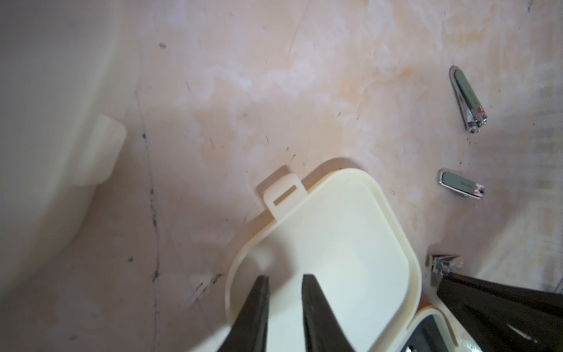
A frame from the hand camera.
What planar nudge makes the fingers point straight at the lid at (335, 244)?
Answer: 30 mm right and 3 mm up
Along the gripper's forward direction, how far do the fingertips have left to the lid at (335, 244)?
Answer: 22 mm
